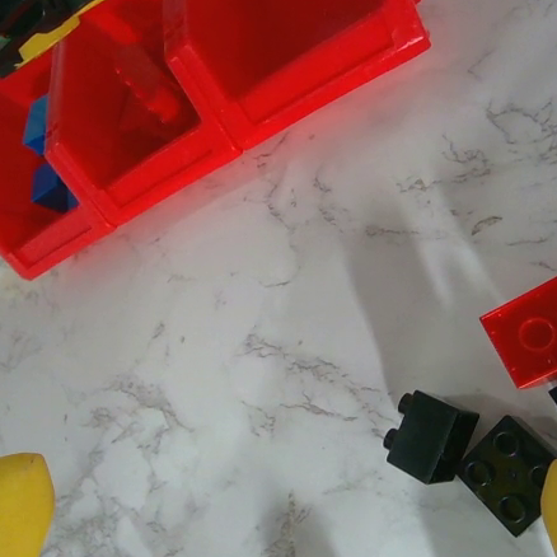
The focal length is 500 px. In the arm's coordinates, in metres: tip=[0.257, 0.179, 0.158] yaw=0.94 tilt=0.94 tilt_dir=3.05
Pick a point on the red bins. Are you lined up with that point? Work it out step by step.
Red bins: at (308, 89)
Going straight down, the gripper lands at: (485, 475)
Gap right in the image ≈ -0.066 m
Gap up in the image ≈ 0.197 m
Image right, in the arm's axes = (cos(yaw), sin(yaw)) = (cos(0.94), sin(0.94)) = (0.590, 0.808)
Image up, in the arm's axes = (-sin(yaw), cos(yaw)) = (-0.808, 0.590)
Move = gap right × image right + gap up × image up = -0.066 × (0.590, 0.808) + 0.197 × (-0.808, 0.590) = (-0.198, 0.063) m
Goal = tip + move = (0.257, 0.179) + (-0.198, 0.063) = (0.059, 0.242) m
Length of the move = √((-0.198)² + 0.063²) = 0.208 m
Lined up (within 0.02 m)? 0.208 ≥ 0.02, so no
